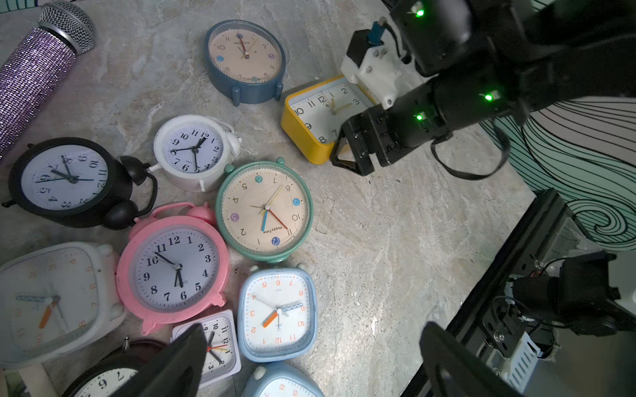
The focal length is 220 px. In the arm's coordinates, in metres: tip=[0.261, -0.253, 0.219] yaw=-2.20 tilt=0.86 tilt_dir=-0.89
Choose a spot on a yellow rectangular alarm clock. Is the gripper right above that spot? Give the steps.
Yellow rectangular alarm clock: pixel (316, 116)
Going straight down, the gripper lands at: (269, 304)
Gap right in the picture ≈ 0.049 m
Gap up in the picture ≈ 0.241 m
Picture right, in the arm's axes = (cos(yaw), sin(yaw)) = (cos(-2.20), sin(-2.20)) = (-0.589, -0.808)
Picture up, in the arm's axes = (-sin(yaw), cos(yaw)) = (0.808, -0.589)
Move = gap right · picture right + gap up · picture up = 0.049 · (-0.589, -0.808) + 0.241 · (0.808, -0.589) = (0.166, -0.182) m
Target = tip + move = (0.261, -0.253) + (0.166, -0.182) = (0.427, -0.435) m
Length of the move = √(0.166² + (-0.182)²) = 0.246 m
Lined up (within 0.02 m)? 0.246 ≥ 0.02, so no
